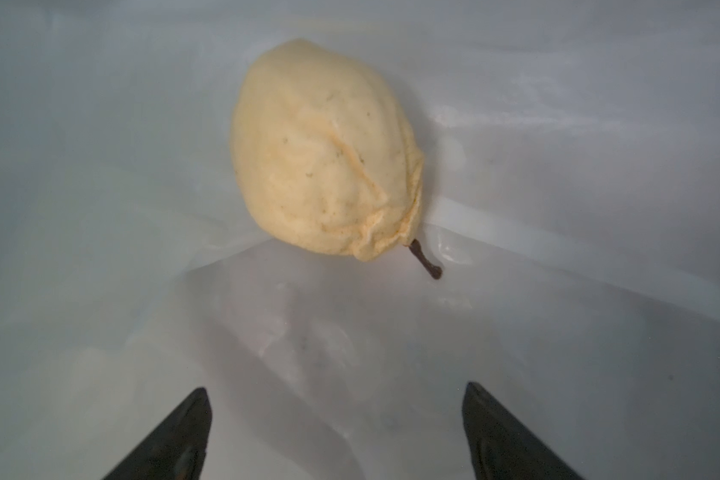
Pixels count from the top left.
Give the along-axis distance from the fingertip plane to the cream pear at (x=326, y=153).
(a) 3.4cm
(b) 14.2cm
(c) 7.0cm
a
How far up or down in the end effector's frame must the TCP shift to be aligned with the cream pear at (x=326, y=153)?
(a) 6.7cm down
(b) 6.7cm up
b
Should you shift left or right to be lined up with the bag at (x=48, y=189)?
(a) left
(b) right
a
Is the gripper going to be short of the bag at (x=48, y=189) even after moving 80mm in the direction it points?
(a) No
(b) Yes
b
